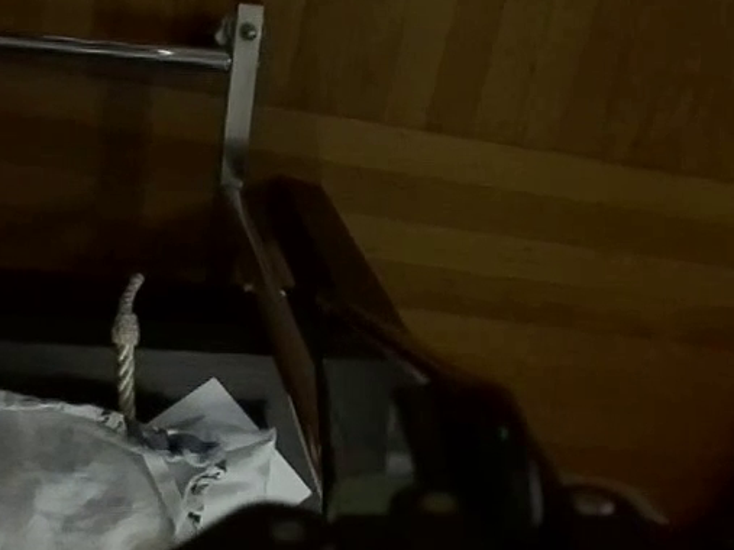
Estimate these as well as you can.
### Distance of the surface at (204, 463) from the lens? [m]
0.734 metres

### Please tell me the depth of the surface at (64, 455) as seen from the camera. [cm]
71.0 centimetres

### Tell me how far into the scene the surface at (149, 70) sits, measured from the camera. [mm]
1108 millimetres

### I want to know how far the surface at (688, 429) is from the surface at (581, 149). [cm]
45.1 centimetres

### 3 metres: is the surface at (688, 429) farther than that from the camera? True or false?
false

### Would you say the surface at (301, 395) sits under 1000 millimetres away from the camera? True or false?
true

